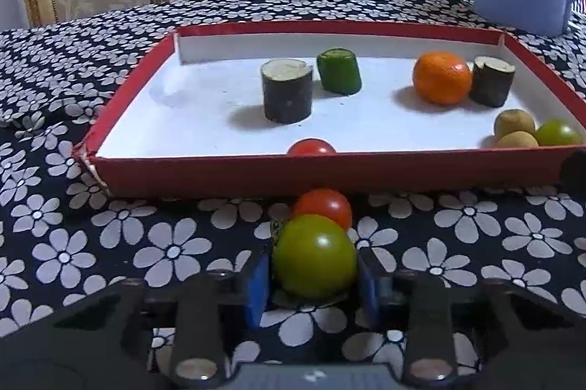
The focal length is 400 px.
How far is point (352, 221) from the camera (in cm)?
18.3
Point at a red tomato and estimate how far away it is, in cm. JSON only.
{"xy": [322, 201], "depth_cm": 17.8}
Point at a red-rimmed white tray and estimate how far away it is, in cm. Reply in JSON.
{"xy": [185, 127], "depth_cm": 26.1}
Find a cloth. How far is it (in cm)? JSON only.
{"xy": [6, 233], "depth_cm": 17.5}
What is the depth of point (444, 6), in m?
0.557
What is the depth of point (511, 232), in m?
0.184
